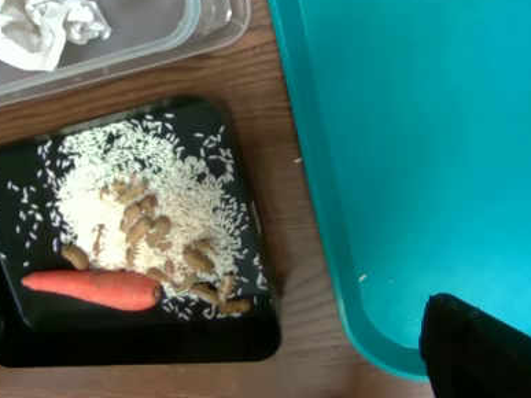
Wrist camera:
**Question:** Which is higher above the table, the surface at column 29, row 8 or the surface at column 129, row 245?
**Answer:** surface at column 29, row 8

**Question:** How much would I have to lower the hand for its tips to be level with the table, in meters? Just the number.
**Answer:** 0.212

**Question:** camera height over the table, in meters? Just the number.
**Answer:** 0.291

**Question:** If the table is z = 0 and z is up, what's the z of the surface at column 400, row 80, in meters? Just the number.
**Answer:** 0.000

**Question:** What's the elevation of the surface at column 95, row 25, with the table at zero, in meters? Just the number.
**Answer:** 0.023

